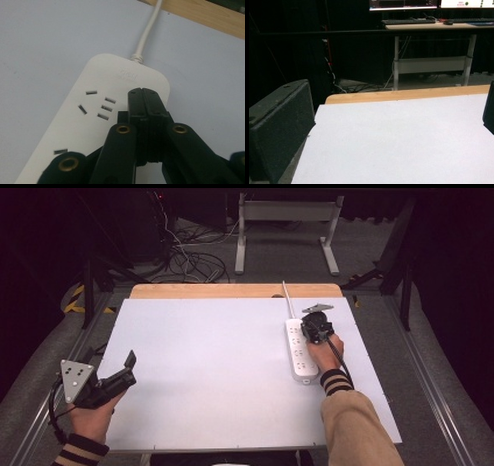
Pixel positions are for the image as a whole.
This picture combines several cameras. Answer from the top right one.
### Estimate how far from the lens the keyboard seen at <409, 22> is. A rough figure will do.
That's 1.5 meters.

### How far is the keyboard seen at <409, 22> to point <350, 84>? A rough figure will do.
Roughly 1.2 meters.

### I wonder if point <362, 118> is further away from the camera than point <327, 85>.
Nope

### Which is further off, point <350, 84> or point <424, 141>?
Point <350, 84> lies farther out.

